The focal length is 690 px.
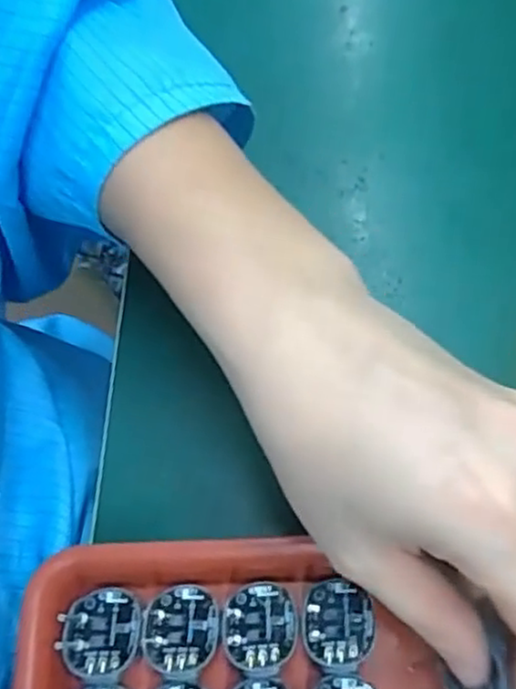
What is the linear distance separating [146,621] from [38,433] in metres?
0.093

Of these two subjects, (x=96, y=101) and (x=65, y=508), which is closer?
(x=96, y=101)

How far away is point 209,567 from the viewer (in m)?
0.244

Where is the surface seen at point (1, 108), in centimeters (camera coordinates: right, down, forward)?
(-8.1, -7.6, 23.1)

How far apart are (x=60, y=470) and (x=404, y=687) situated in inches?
5.97

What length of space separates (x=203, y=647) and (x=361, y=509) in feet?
0.315

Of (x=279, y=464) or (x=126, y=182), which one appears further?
(x=126, y=182)

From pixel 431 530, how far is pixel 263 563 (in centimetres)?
9.4

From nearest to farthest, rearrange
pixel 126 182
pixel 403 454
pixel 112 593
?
pixel 403 454 < pixel 126 182 < pixel 112 593

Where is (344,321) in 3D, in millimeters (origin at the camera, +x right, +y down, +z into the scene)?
(24, -6, 191)

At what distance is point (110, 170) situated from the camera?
226 millimetres

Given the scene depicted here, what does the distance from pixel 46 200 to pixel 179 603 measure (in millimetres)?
149

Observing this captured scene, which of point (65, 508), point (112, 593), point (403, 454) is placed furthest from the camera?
point (65, 508)

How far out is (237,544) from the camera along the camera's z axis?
0.240 m

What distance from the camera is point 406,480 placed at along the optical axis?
16.5 cm

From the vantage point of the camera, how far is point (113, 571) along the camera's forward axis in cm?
24.6

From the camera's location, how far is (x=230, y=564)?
24.3cm

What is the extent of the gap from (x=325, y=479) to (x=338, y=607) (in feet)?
0.251

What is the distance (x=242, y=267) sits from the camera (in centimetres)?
20.8

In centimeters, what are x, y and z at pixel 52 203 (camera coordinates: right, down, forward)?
(-7.3, -5.1, 25.8)

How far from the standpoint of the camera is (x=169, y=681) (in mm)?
234

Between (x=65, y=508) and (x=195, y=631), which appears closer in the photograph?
(x=195, y=631)

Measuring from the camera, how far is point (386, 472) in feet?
0.553
